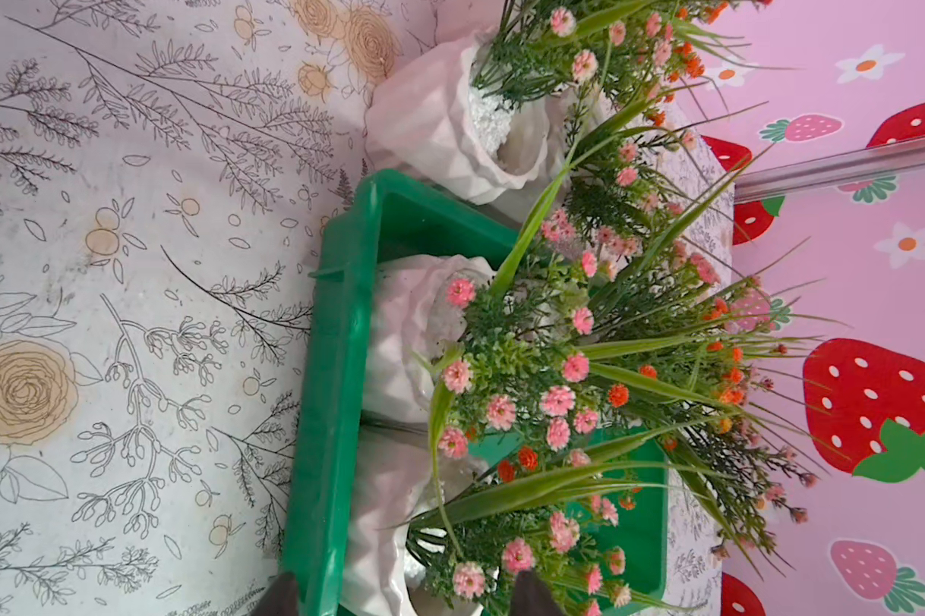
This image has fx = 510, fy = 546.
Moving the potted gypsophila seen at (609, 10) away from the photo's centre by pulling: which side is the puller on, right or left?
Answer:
right
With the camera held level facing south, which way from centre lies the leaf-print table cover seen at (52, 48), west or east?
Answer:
east
